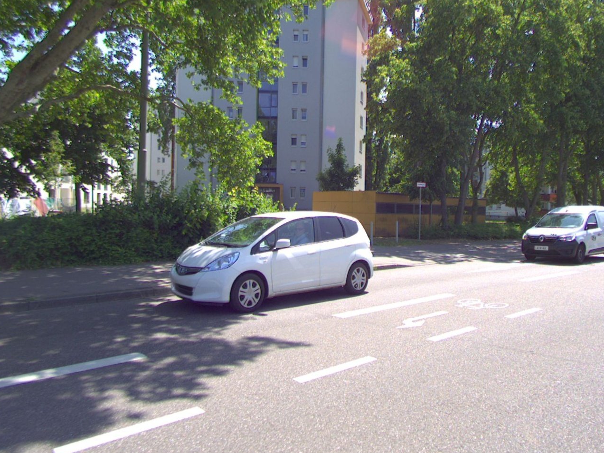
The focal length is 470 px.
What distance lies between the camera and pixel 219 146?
20.6 metres

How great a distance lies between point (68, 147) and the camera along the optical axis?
3092 centimetres

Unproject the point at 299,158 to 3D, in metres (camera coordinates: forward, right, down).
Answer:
(49.01, -0.28, -6.87)

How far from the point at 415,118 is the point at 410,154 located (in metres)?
4.74

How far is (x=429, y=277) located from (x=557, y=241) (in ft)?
19.8

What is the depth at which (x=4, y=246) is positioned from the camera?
398 inches

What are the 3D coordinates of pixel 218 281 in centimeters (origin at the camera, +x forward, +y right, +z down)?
(706, -124, 78)

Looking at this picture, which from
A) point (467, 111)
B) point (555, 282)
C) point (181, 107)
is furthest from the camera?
point (467, 111)

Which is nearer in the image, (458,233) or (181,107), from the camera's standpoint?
(181,107)

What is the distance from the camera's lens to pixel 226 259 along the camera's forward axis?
23.7 ft

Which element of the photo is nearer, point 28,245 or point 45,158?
point 28,245

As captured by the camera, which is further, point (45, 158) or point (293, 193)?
point (293, 193)

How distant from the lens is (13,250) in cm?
1013

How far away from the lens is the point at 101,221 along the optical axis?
11483 mm

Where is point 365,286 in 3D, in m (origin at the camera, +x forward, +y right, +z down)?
(8.95, 1.20, 1.08)

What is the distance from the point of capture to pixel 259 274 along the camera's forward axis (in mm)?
7288

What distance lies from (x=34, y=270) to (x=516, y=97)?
2313cm

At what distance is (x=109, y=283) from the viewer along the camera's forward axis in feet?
29.1

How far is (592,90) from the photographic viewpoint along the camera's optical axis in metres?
27.8

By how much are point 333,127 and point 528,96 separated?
2506 centimetres

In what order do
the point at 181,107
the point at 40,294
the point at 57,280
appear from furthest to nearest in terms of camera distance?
1. the point at 181,107
2. the point at 57,280
3. the point at 40,294

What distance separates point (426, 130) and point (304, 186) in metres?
27.4

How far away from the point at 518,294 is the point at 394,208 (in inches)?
645
